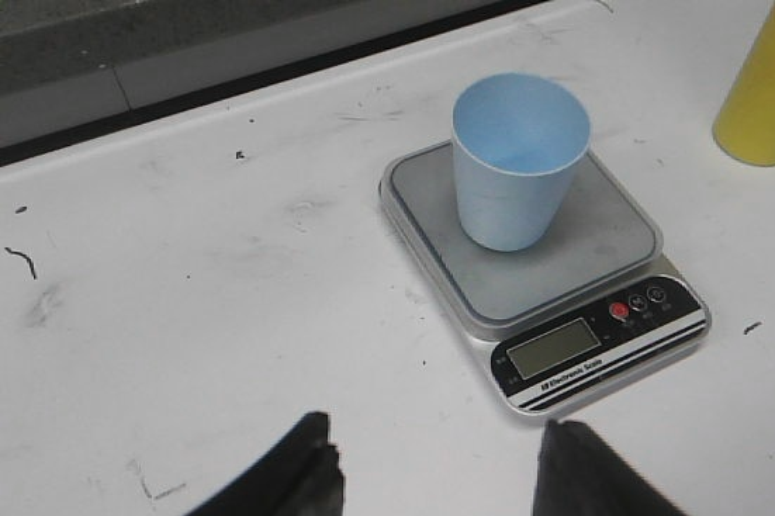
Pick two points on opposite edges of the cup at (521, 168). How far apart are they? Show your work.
Physical size ≈ 9.9 cm
Edge pixels: (521, 73), (521, 248)
Size in the image = 248 - 73 = 175 px
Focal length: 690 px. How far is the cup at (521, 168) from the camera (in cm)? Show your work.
Distance from the camera = focal length × physical size / size in the image = 690 × 9.9 / 175 = 39.0 cm
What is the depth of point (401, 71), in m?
0.565
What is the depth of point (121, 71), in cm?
48.5
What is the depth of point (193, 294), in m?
0.440
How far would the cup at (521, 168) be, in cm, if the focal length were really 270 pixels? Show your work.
Distance from the camera = focal length × physical size / size in the image = 270 × 9.9 / 175 = 15.3 cm
